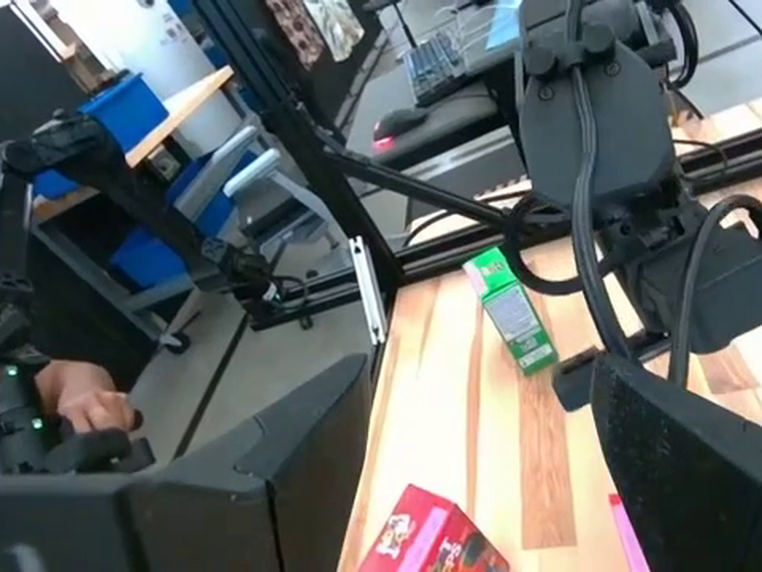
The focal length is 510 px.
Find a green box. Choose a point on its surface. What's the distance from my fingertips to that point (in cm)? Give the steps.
Where the fingertips would meet: at (484, 377), depth ~ 10.9 cm
Green box: at (505, 302), depth ~ 50.1 cm
Forward = object depth - fingertip depth = 50.1 - 10.9 = 39.2 cm
Right of the fingertips ~ 5.8 cm
Down from the fingertips ~ -0.6 cm
Straight-line distance = sqrt(forward**2 + right**2 + down**2) = sqrt(39.2**2 + 5.8**2 + (-0.6)**2) = 39.6 cm
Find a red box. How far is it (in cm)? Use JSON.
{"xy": [432, 541], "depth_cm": 34.1}
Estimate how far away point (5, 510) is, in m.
0.035
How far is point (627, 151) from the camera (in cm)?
20.0
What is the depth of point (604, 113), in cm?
20.1
